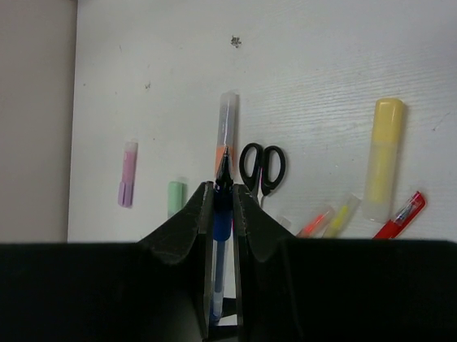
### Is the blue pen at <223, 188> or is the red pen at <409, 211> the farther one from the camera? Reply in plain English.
The farther one is the red pen.

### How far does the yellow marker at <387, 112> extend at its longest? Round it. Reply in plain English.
About 12 cm.

